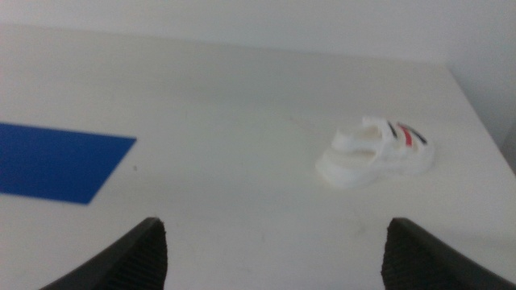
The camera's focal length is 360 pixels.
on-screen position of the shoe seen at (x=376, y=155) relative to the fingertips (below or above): Above.
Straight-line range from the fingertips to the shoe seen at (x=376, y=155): 24.3 cm.
